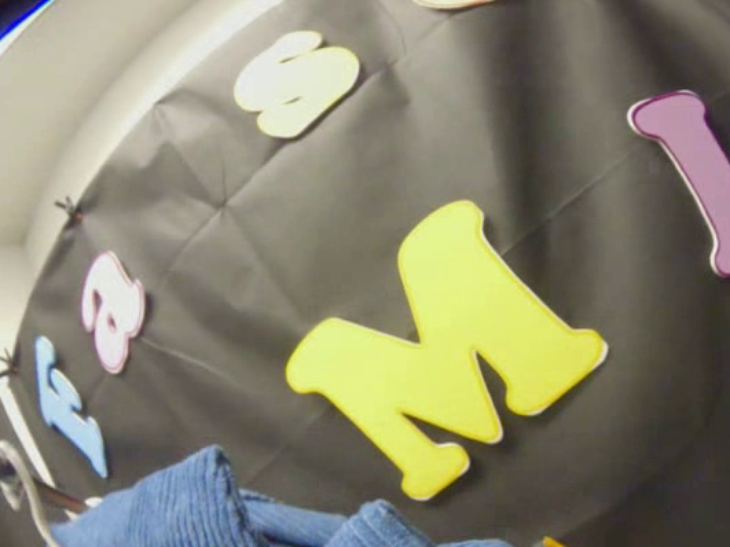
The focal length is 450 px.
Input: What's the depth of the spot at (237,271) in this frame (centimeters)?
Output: 61.1 cm
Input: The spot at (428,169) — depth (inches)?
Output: 21.3 in
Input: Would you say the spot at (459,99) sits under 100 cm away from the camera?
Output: yes
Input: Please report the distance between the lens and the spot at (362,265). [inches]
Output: 21.6 in
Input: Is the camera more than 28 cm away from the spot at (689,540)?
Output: yes
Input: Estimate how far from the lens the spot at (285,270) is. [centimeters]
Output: 58.3 cm
